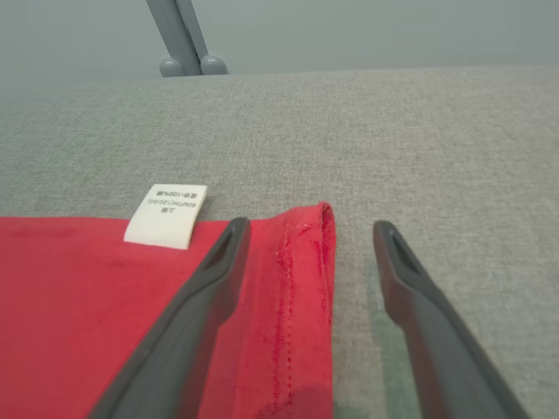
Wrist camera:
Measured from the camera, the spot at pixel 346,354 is 10.0 cm away.
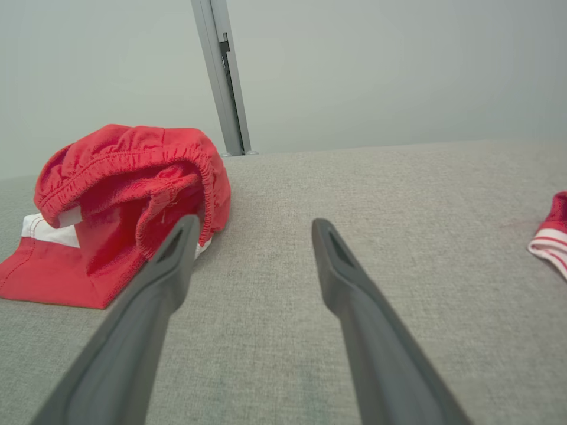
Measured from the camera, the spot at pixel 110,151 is 19.1 cm away.
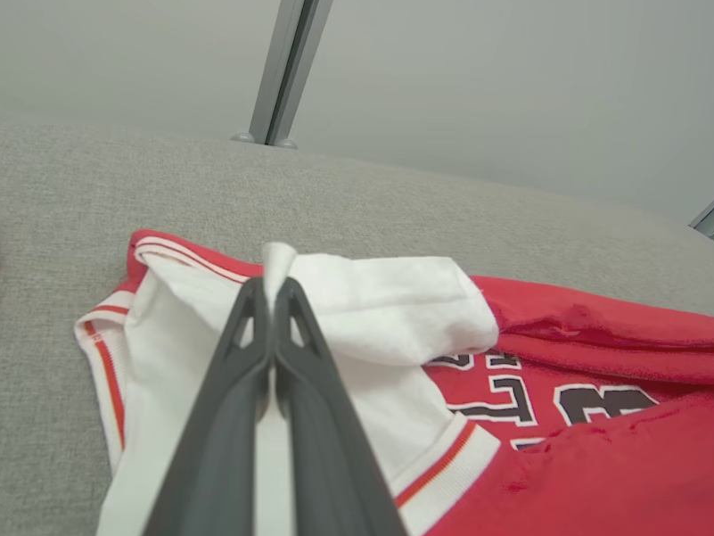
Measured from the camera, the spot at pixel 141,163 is 27.1 cm away.
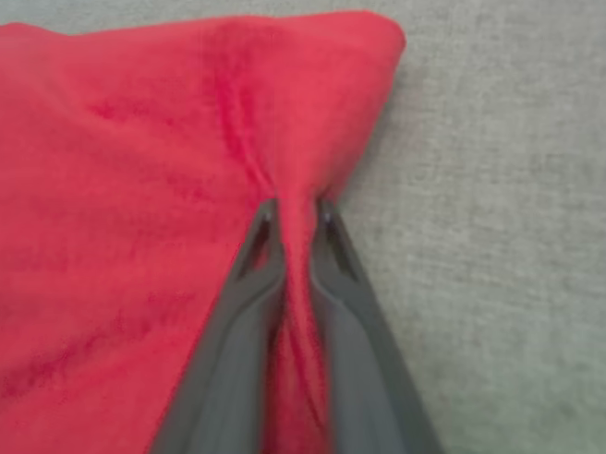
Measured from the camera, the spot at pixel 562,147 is 9.8 cm away.
